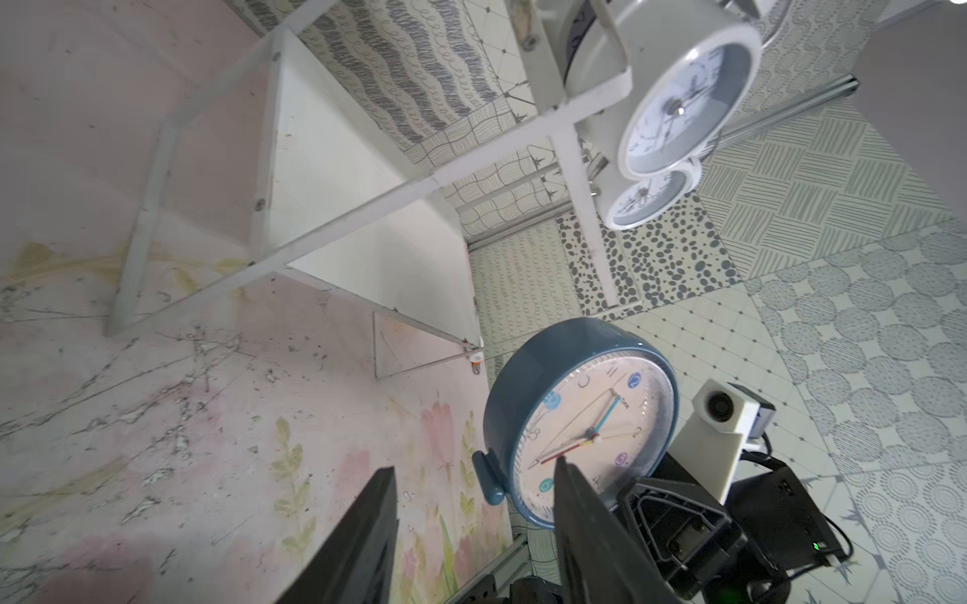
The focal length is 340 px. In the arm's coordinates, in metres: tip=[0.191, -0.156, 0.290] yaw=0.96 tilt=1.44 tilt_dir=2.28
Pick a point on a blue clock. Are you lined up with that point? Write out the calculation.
Blue clock: pixel (582, 399)
Going straight down, the gripper lands at: (25, 579)
Gap right in the picture ≈ 0.096 m
Gap up in the picture ≈ 0.069 m
Picture right, in the arm's axes = (cos(yaw), sin(yaw)) = (cos(0.96), sin(0.96)) = (0.574, 0.819)
Picture up, in the arm's axes = (-sin(yaw), cos(yaw)) = (-0.819, 0.574)
Move = gap right × picture right + gap up × picture up = 0.096 × (0.574, 0.819) + 0.069 × (-0.819, 0.574) = (-0.001, 0.118) m
Goal = tip + move = (0.191, -0.156) + (-0.001, 0.118) = (0.190, -0.038) m
Length of the move = √((-0.001)² + 0.118²) = 0.118 m
Lined up (within 0.02 m)? 0.118 ≥ 0.02, so no
